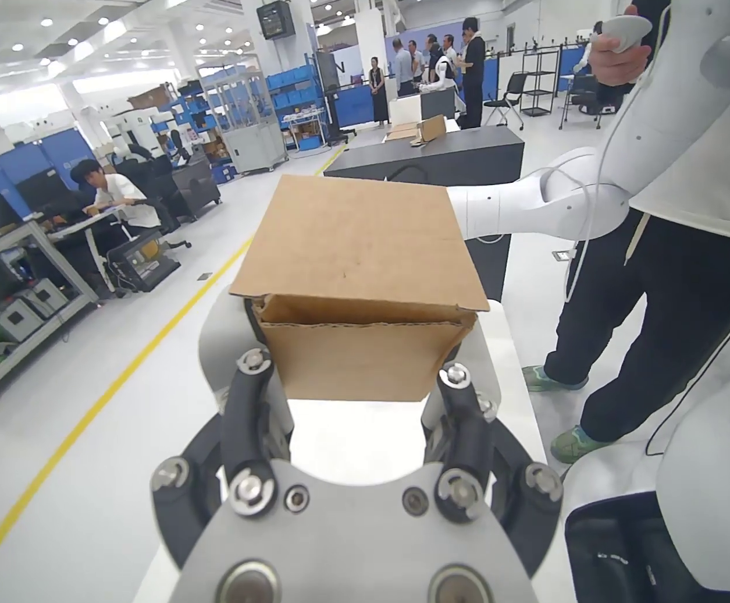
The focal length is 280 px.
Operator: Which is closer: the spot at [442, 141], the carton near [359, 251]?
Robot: The carton near [359, 251] is nearer.
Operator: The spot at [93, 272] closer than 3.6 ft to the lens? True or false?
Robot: false
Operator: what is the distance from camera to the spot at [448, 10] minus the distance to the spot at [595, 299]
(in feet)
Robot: 16.4 ft farther.
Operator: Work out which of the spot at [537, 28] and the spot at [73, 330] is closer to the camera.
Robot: It looks like the spot at [73, 330] is nearer.
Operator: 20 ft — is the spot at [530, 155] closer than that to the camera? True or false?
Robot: true
